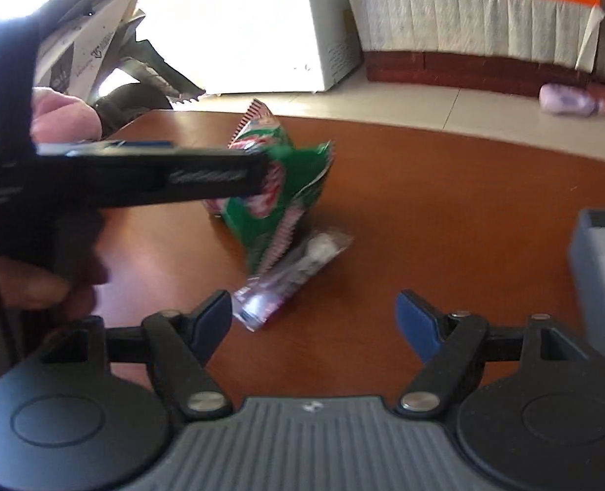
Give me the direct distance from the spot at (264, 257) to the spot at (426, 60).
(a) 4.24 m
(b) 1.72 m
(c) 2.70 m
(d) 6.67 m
(b)
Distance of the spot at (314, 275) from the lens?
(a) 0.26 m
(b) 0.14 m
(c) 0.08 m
(a)
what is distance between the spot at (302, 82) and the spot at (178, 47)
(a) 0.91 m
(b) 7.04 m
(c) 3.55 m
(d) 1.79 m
(a)
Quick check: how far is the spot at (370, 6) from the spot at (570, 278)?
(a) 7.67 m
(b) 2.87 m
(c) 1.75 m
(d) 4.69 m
(c)
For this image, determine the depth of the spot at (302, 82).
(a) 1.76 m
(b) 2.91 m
(a)
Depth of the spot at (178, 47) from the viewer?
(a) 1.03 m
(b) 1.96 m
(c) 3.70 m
(b)
